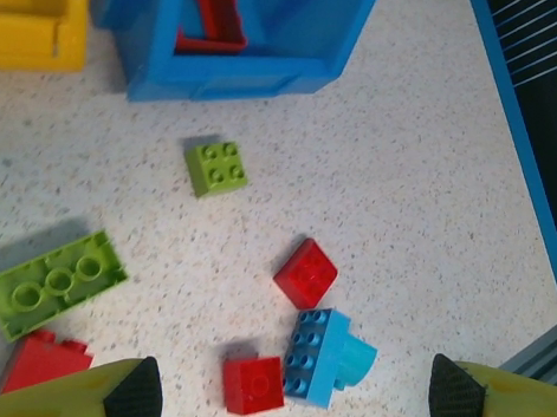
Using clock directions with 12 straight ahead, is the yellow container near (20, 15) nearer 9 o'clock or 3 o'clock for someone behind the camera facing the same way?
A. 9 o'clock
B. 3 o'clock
A
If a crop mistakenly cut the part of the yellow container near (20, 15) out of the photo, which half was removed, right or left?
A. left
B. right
A
